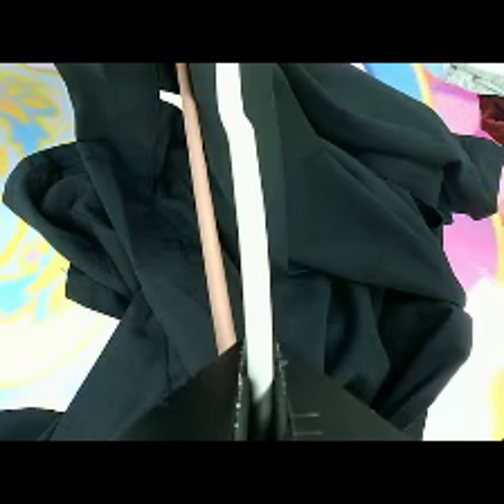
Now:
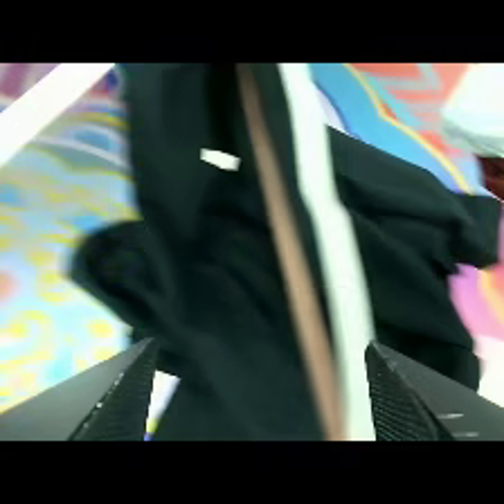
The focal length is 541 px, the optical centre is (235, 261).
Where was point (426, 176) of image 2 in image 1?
[424, 109]
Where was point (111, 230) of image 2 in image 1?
[55, 150]
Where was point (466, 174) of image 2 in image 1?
[465, 112]
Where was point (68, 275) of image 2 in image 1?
[2, 201]
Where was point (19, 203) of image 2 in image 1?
out of view
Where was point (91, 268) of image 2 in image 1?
[28, 194]
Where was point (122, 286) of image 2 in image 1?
[65, 217]
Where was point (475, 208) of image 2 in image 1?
[475, 149]
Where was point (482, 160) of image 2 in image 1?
[480, 98]
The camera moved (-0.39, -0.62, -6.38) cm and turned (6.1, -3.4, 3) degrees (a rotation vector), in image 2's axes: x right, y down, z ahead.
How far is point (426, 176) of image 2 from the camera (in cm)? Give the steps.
In image 1: (424, 109)
Lens distortion: small
Corrected for the turn = (424, 109) rotated by (-6.1, 3.4, -3) degrees = (449, 157)
Parallax in x = 449 - 426 = 23 px
Pixels from centre = 449 - 235 = 214 px
Depth = (focal length · move right - pixels from centre · move ahead) / parallax = (541 · (-0.39) - 214 · (-6.38)) / 23 = (-210.99 - (-1365.32)) / 23 = 1154.33 / 23 = 50.2 cm
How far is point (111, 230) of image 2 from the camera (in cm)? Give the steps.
In image 1: (55, 150)
Lens distortion: small
Corrected for the turn = (55, 150) rotated by (-6.1, 3.4, -3) degrees = (89, 219)
Parallax in x = 89 - 111 = -22 px
Pixels from centre = 89 - 235 = -146 px
Depth = (focal length · move right - pixels from centre · move ahead) / parallax = (541 · (-0.39) - (-146) · (-6.38)) / (-22) = (-210.99 - 931.48) / (-22) = -1142.47 / (-22) = 51.9 cm
